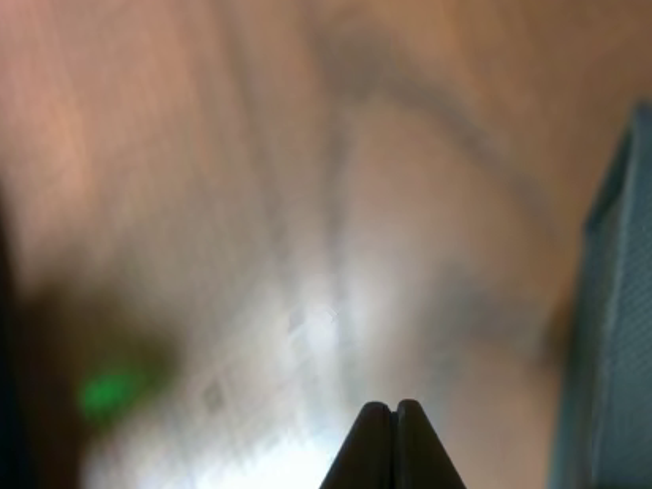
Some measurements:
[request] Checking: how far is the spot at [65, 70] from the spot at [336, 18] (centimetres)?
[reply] About 12.1cm.
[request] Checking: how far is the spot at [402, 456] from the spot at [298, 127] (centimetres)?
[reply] About 13.3cm.
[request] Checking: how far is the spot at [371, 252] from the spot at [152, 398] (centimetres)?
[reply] About 9.4cm.
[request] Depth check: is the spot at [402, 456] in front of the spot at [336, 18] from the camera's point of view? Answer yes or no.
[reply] Yes.
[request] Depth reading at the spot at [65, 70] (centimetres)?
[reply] About 22.9cm.
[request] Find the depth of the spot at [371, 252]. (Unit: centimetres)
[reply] About 16.5cm.
